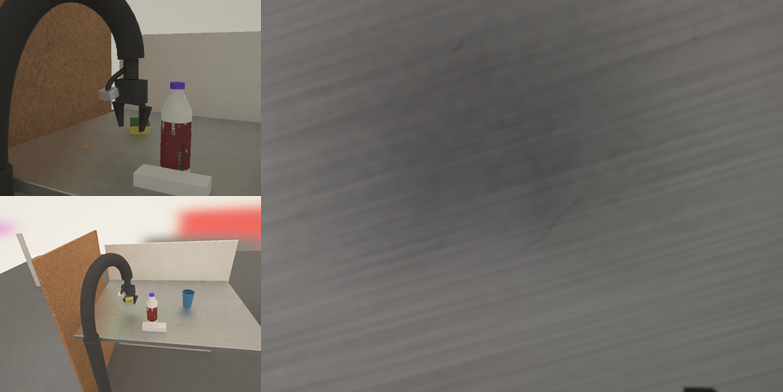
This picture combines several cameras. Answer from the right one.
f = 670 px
As seen in the photo, which lies farther from the camera: point <468, 342> or point <399, 62>? Of point <468, 342> and point <399, 62>, the one sitting further away is point <468, 342>.
What's the z-distance of point <453, 175> from the camera in centimeters? Point <453, 175> sits 14.4cm from the camera.
Looking at this photo, what's the depth of point <718, 95> in centimeters? The camera sees point <718, 95> at a depth of 13.9cm.
What's the straight distance from point <427, 85> over to point <453, 175> in centimeters? The segment joining point <427, 85> and point <453, 175> has a length of 2.0cm.
